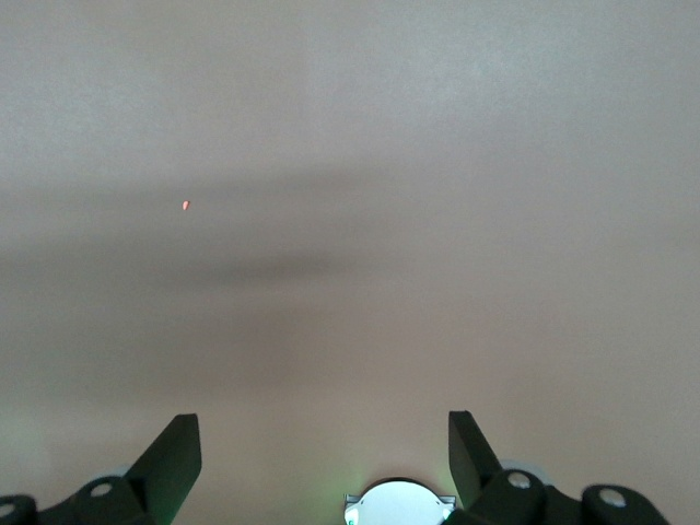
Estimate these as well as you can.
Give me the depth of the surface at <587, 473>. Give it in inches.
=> 26.3 inches.
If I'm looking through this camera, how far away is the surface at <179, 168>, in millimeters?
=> 559 millimeters.
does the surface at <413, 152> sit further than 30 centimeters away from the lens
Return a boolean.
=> True
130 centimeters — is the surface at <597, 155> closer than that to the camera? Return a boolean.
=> True
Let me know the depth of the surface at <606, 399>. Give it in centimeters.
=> 62.0 centimeters.
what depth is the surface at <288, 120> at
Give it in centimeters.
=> 52.6 centimeters.
